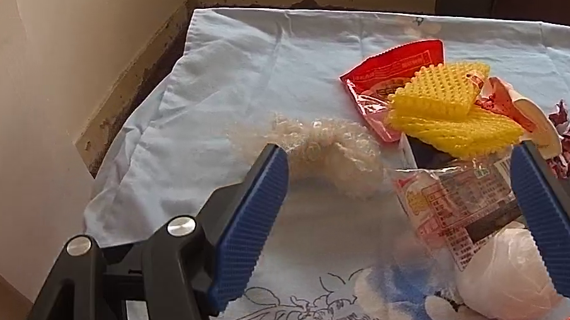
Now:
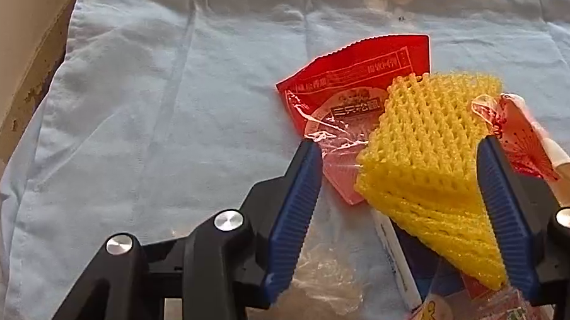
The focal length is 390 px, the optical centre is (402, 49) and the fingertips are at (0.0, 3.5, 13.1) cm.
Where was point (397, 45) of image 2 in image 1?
[422, 49]
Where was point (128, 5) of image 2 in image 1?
[231, 26]
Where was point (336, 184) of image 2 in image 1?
[377, 130]
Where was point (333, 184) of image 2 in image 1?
[376, 130]
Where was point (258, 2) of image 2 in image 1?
[327, 30]
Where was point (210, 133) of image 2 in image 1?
[291, 103]
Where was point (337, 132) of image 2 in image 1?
[379, 103]
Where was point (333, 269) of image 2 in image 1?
[364, 145]
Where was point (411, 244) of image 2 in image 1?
[420, 150]
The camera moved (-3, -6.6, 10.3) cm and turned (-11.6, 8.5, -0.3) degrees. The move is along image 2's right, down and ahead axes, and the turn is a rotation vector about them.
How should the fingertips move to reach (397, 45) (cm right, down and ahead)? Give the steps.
Match in image 1: (422, 49)
Lens distortion: small
Corrected for the turn = (422, 49) rotated by (11.6, -8.5, 0.3) degrees = (364, -31)
Parallax in y = -31 - 45 = -76 px
Pixels from centre = -31 - 49 = -80 px
Depth = (focal length * move down - pixels from centre * move ahead) / parallax = (390 * (-6.6) - (-80) * 10.3) / (-76) = (-2574 - (-824)) / (-76) = -1750 / (-76) = 23.0 cm
Right of the camera = (x - centre x) * depth / focal length = (397 - 402) * 23.0 / 390 = -0.3 cm
Down from the camera = (y - centre y) * depth / focal length = (45 - 49) * 23.0 / 390 = -0.2 cm
From the fingertips = (right, down, depth) - fingertips = (-0.3, -0.2, 23.0) - (0.0, 3.5, 13.1) = (-0.3, -3.7, 9.9) cm
Would the fingertips close on that exact spot? no
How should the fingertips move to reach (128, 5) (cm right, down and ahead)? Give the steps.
Match in image 1: (231, 26)
Lens distortion: too large to triangulate
Depth by eye ≈ 23.6 cm
Right of the camera ≈ -20.4 cm
Down from the camera ≈ -3.2 cm
From the fingertips = (right, down, depth) - fingertips = (-20.4, -3.2, 23.6) - (0.0, 3.5, 13.1) = (-20.4, -6.7, 10.5) cm
Would the fingertips close on that exact spot? no
